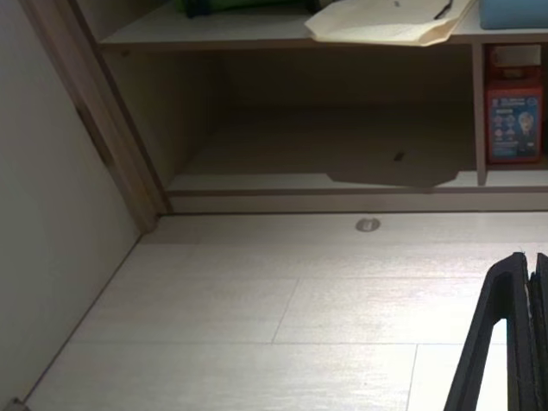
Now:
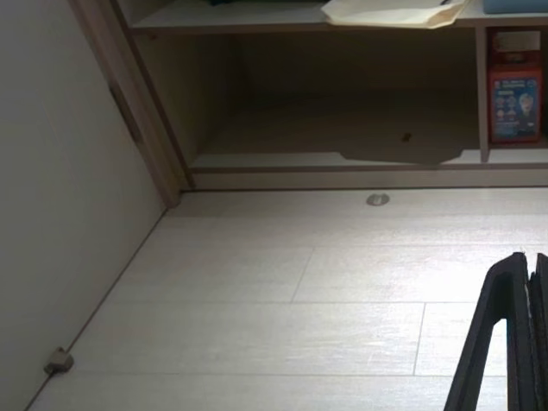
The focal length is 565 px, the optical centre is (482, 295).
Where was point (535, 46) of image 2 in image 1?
[535, 60]
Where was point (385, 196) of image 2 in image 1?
[375, 221]
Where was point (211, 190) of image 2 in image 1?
[190, 213]
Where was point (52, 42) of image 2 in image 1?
[7, 61]
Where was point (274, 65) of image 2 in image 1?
[259, 77]
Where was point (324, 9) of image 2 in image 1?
[309, 25]
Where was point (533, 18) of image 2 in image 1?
[534, 34]
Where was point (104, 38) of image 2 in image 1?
[69, 55]
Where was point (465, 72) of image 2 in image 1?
[461, 85]
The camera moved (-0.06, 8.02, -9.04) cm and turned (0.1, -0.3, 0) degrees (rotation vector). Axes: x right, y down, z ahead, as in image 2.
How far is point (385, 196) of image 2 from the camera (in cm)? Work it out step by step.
Same point in image 1: (375, 221)
Lens distortion: small
Without the rotation = (375, 221) rotated by (-0.1, 0.3, 0) degrees = (378, 222)
Disparity in y = 222 - 196 = 26 px
Pixels from centre = 222 - 295 = -73 px
Depth = (focal length * move down - pixels from centre * move ahead) / disparity = (565 * 8.02 - (-73) * (-9.04)) / 26 = (4531.3 - 659.92) / 26 = 3871.38 / 26 = 148.9 cm
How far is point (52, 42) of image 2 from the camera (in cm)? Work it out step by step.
Same point in image 1: (7, 61)
Lens distortion: too large to triangulate
Estimated depth ~ 110.3 cm
